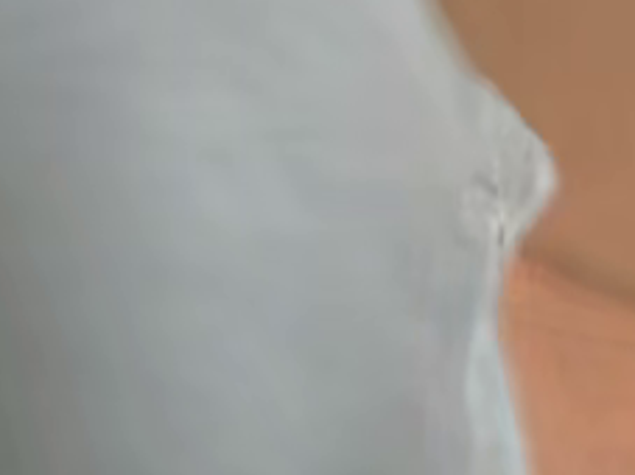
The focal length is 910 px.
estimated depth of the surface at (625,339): 46.2 cm
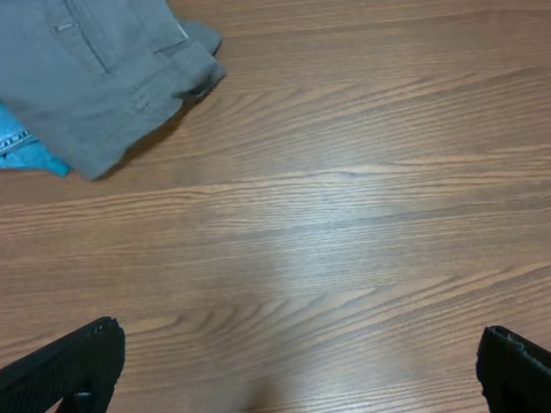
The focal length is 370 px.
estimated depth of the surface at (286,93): 52.2 cm
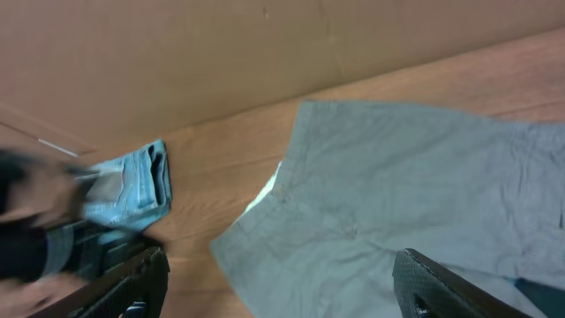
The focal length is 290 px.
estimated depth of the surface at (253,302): 54.8 cm
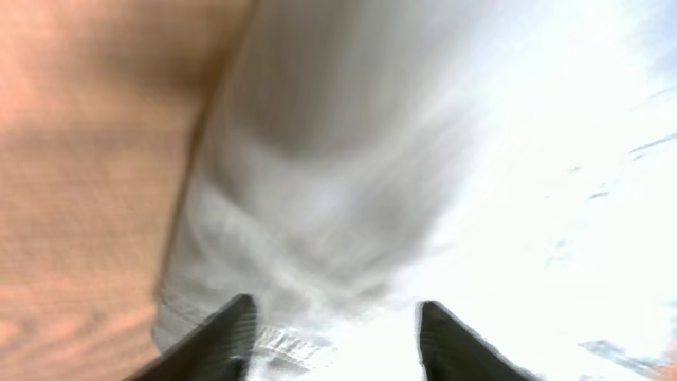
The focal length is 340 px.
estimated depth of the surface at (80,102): 11.8 cm
